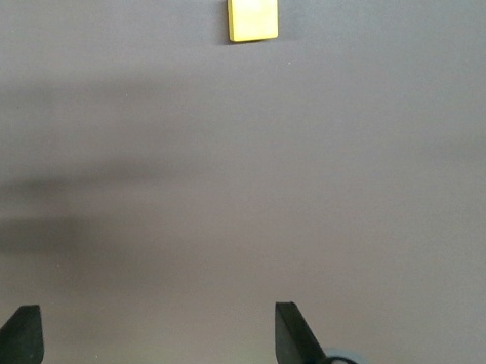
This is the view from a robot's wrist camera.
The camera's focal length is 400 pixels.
Please estimate the fingertips' distance from the block at (254, 9). Round it.
My estimate: 38 cm.
